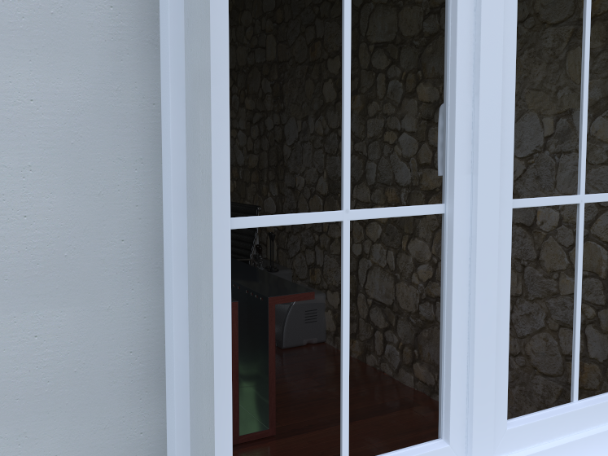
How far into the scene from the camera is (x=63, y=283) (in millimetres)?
1376

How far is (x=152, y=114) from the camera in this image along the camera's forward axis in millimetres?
1414

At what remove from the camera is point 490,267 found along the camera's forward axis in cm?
170

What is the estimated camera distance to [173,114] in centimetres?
129

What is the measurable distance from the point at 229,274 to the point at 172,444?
13.2 inches

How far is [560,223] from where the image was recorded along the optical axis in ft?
10.9

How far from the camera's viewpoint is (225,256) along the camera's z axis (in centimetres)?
139

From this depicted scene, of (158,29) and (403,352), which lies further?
(403,352)

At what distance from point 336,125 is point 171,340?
3827 mm

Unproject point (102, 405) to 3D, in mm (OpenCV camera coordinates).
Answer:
(-392, 345, 1441)

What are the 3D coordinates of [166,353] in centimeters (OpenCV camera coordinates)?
(-26, 24, 140)

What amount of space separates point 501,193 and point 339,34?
3.45 metres

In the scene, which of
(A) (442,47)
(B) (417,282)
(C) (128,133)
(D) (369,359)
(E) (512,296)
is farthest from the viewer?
(D) (369,359)

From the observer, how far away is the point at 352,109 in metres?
4.83

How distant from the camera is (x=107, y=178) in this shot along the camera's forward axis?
1388 millimetres

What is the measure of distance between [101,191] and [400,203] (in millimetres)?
3214

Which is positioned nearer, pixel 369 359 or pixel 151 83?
pixel 151 83

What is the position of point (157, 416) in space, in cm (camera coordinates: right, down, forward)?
(-30, 38, 150)

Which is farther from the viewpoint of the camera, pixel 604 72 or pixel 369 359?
pixel 369 359

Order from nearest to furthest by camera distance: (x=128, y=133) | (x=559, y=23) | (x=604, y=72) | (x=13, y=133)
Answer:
(x=13, y=133) < (x=128, y=133) < (x=604, y=72) < (x=559, y=23)

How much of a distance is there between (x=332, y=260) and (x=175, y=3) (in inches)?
158

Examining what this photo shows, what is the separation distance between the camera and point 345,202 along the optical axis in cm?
154

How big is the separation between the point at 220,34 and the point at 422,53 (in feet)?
9.84
